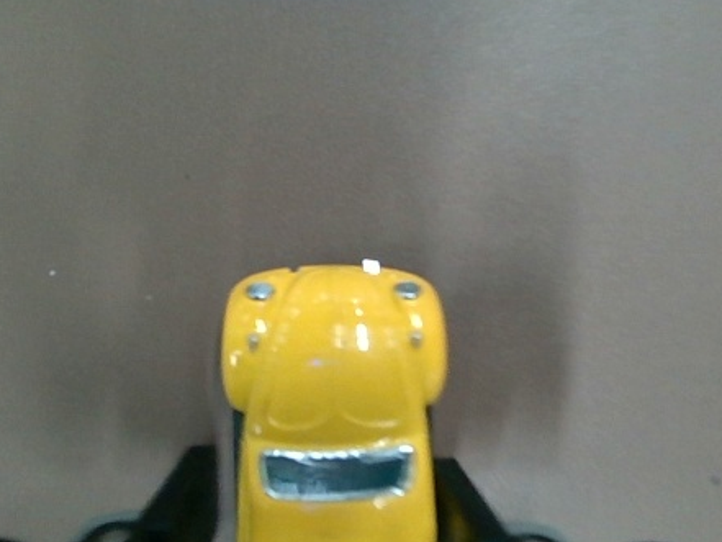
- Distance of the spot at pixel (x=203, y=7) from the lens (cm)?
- 14.5 cm.
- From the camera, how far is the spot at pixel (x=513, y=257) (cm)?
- 15.0 cm.
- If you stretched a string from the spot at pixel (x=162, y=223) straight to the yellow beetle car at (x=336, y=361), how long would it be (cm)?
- 6.1 cm.
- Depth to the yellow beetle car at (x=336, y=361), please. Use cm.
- 11.5 cm.
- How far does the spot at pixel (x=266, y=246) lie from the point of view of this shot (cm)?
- 15.0 cm.
